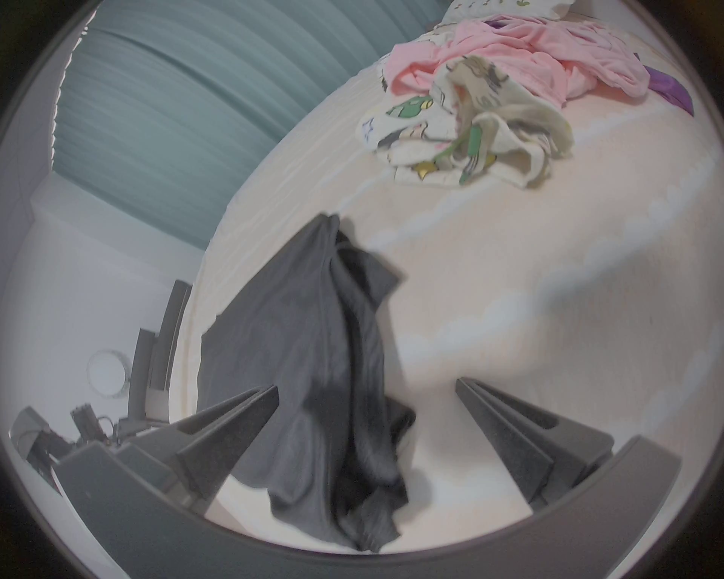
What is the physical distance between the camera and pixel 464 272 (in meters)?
0.095

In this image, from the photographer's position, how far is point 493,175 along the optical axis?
0.322 ft

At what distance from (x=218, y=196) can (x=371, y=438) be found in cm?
214.2

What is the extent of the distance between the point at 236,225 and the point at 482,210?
2.205ft

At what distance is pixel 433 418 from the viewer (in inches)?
3.10

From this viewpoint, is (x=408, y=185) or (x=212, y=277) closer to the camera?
(x=408, y=185)

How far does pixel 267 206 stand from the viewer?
14.77 inches

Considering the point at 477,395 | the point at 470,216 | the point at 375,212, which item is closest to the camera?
the point at 477,395

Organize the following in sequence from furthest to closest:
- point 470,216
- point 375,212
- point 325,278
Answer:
1. point 375,212
2. point 325,278
3. point 470,216

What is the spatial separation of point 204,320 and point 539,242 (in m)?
0.608

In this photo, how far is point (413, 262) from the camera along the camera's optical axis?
11.6 centimetres

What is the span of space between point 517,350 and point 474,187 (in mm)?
99

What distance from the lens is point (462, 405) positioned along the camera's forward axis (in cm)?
7.4

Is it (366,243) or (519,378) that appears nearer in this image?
(519,378)

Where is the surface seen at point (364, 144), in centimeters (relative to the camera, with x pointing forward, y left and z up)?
(17.1, -0.3, 14.8)

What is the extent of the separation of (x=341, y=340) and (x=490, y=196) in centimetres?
12.4

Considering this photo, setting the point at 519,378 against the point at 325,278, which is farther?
the point at 325,278

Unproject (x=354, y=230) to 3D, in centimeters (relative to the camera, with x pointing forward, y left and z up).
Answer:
(16.0, 0.6, 5.0)

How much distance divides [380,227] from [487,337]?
10.3cm

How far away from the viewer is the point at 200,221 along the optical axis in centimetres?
164.6

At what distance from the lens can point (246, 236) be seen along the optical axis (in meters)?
0.396

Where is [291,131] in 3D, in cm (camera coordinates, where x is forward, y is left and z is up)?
(83.0, 37.5, 84.6)

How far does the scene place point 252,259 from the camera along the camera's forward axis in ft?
0.991
